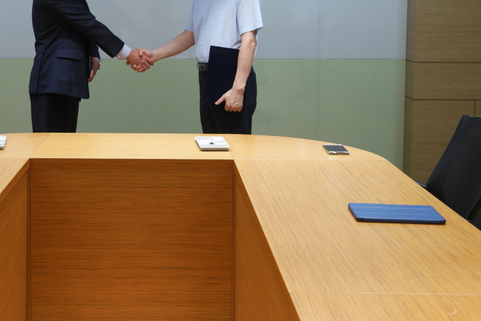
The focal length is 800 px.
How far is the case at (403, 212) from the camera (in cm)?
235.9
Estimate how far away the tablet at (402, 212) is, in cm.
235.9
